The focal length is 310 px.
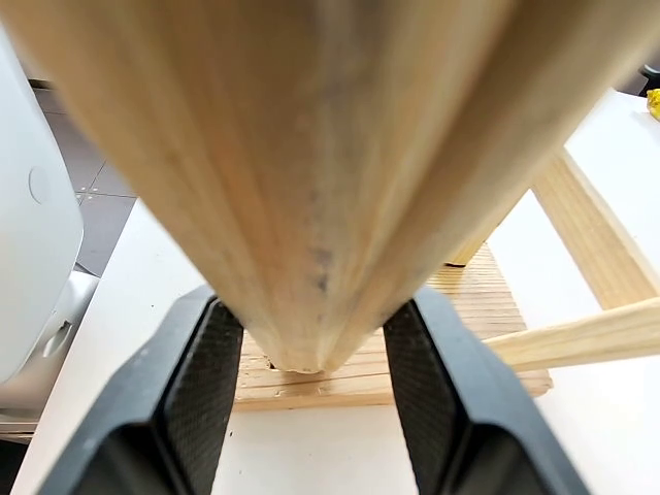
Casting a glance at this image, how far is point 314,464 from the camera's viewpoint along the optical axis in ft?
0.64

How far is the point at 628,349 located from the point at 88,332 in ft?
1.01

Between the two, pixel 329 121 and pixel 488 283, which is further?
pixel 488 283

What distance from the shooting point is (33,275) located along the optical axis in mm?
173

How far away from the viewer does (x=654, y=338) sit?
0.12 m

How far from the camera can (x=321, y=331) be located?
80 mm

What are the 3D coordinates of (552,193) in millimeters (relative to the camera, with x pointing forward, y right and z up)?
(180, 131, 40)

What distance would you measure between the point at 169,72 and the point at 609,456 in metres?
0.33

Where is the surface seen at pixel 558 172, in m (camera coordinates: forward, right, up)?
(0.177, 0.133, 0.052)

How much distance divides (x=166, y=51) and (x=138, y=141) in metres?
0.01

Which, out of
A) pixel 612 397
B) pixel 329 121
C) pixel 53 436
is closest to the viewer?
pixel 329 121

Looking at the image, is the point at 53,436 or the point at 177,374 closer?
the point at 177,374

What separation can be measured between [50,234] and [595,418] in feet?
1.28

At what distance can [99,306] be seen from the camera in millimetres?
236

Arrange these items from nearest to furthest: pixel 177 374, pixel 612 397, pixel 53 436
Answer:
pixel 177 374
pixel 53 436
pixel 612 397

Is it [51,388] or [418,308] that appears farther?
[51,388]

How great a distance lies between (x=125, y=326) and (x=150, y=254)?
0.211ft

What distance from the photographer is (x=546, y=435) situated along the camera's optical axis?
0.160ft

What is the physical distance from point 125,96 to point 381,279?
1.90 inches

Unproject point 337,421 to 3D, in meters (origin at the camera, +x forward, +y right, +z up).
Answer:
(0.211, 0.009, -0.106)

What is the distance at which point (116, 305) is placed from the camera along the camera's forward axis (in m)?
0.24

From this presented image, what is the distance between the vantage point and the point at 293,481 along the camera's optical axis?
0.19m

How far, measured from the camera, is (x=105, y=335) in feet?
0.74
